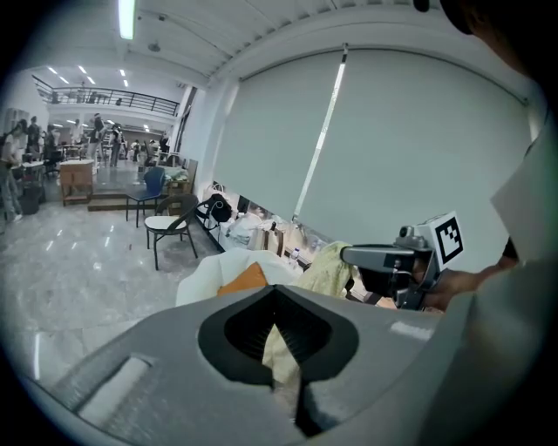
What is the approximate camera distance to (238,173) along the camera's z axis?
1586 millimetres

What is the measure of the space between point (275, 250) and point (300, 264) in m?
0.29

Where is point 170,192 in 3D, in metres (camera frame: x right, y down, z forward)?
(-1.684, -0.468, 1.751)

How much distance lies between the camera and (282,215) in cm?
118.5

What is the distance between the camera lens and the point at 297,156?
3.439 ft

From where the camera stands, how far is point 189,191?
2.17m

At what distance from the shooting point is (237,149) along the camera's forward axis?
1592 mm

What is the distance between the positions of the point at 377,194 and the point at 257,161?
1165 millimetres

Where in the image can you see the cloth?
(281, 348)

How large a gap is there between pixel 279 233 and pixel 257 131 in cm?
117.7

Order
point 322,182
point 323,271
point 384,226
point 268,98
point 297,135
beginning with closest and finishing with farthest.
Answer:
point 323,271 → point 384,226 → point 322,182 → point 297,135 → point 268,98

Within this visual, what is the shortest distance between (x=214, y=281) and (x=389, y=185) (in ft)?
4.40

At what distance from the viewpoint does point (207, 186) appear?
2098 millimetres

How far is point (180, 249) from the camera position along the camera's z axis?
137.9 centimetres

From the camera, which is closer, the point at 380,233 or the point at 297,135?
the point at 380,233

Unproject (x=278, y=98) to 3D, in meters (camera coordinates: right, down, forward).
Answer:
(0.027, -1.339, 1.130)

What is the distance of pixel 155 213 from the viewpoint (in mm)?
1142

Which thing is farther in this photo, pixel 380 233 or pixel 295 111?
pixel 295 111
